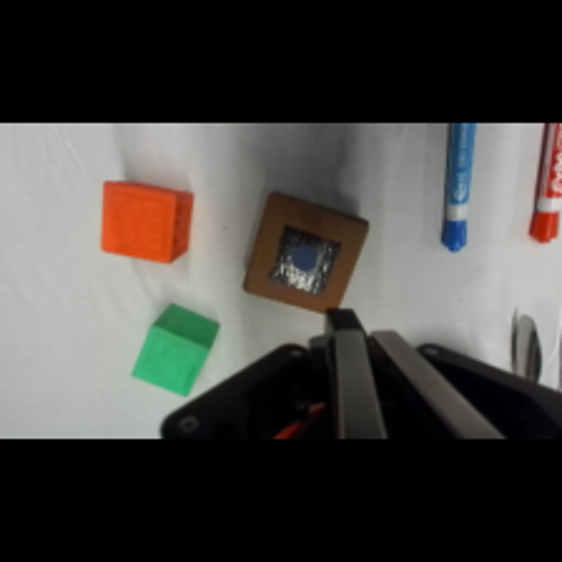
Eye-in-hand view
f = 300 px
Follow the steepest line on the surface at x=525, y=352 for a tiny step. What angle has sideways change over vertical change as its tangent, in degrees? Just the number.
49
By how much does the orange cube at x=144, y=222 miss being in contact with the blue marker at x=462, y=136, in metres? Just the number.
0.229
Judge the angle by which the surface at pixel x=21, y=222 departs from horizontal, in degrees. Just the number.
0
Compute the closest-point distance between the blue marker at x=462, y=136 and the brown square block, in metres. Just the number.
0.081
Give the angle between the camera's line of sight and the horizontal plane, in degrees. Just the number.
74
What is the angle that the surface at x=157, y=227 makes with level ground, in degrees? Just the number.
2
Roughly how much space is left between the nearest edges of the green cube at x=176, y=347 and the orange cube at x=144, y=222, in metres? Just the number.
0.055
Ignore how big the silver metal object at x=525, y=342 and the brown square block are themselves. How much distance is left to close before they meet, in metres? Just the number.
0.198
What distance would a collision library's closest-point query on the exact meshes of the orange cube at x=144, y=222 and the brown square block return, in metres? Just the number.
0.059
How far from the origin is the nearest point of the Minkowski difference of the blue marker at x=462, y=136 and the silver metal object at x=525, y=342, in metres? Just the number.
0.111
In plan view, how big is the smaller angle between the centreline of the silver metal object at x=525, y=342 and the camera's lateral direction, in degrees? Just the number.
82
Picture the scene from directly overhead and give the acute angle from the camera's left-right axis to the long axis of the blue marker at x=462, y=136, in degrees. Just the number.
86
